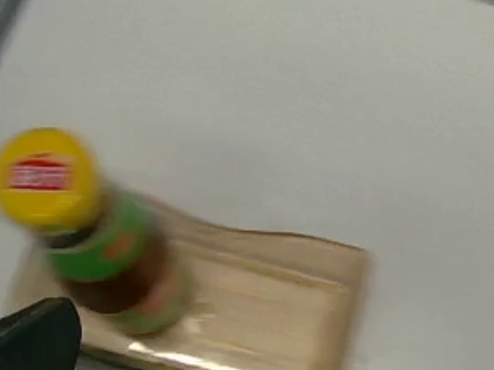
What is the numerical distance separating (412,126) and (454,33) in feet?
0.24

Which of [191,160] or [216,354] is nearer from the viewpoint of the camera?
[216,354]

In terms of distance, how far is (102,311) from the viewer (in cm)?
30.4

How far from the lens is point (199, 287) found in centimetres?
35.5

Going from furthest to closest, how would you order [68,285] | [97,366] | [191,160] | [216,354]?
[191,160] → [97,366] → [216,354] → [68,285]

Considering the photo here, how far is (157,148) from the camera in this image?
1.433ft

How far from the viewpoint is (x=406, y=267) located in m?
0.41

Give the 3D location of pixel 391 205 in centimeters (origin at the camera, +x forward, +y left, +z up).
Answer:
(42.0, -8.7, -1.3)

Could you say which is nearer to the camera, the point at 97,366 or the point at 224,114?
the point at 97,366

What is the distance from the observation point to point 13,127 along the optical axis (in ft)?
1.46

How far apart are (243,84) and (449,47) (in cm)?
13.5

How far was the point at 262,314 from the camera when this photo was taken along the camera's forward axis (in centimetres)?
34.0

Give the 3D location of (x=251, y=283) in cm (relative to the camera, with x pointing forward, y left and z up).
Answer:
(34.8, -0.3, -4.9)

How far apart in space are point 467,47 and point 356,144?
4.02 inches

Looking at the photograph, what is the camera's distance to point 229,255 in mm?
357

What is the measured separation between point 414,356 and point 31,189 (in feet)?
0.82

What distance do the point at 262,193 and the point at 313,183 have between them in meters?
0.03

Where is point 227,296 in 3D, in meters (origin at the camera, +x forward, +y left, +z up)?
(0.349, 0.009, -0.055)

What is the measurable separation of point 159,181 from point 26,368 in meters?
0.30

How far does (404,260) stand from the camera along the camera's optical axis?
40.8 centimetres

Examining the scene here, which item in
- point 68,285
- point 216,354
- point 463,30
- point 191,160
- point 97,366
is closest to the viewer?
point 68,285

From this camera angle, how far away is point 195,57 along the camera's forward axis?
0.46 meters
